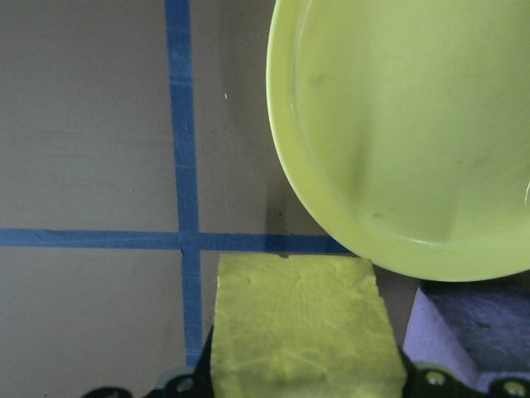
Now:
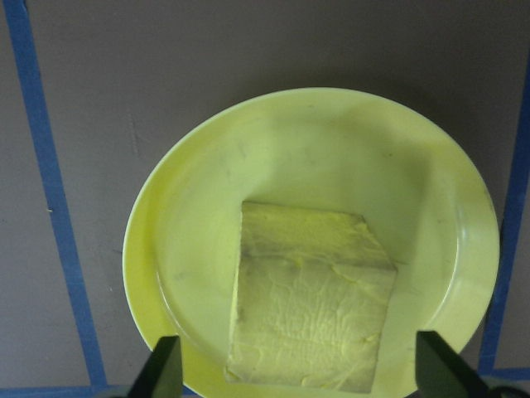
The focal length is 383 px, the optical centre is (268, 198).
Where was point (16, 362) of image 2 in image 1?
[90, 195]
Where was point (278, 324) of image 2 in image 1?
out of view
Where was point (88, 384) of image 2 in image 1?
[175, 230]
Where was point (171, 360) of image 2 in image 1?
on the gripper
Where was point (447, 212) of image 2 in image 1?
out of view
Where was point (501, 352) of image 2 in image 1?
out of view
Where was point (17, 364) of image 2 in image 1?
[90, 197]
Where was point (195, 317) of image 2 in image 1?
[328, 140]
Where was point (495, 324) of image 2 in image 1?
out of view
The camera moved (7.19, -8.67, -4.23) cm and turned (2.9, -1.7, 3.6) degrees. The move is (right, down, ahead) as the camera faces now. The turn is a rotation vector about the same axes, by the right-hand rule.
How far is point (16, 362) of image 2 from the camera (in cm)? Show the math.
Match in image 1: (90, 195)
Lens distortion: small
Corrected for the turn = (90, 195) rotated by (-2.9, 1.7, -3.6) degrees = (104, 225)
Parallax in y = 225 − 362 = -137 px
Pixels from centre = 225 − 198 = 27 px
Depth = (focal length × move down − pixels from centre × move ahead) / parallax = (383 × (-8.67) − 27 × (-4.23)) / (-137) = (-3320.61 − (-114.21)) / (-137) = -3206.4 / (-137) = 23.4 cm
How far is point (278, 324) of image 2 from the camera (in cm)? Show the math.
Match in image 1: out of view, so can't triangulate
Depth by eye ≈ 15.0 cm
